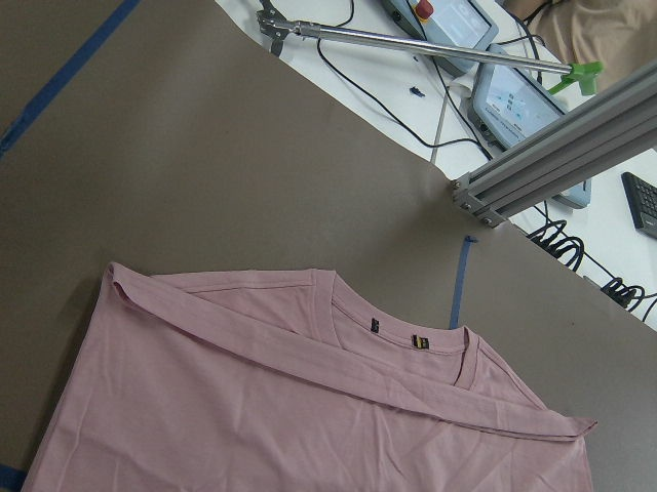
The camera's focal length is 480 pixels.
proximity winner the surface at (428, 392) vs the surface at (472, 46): the surface at (428, 392)
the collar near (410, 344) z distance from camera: 435mm
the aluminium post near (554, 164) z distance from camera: 458mm
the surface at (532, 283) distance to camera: 570mm
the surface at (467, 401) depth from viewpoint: 446mm
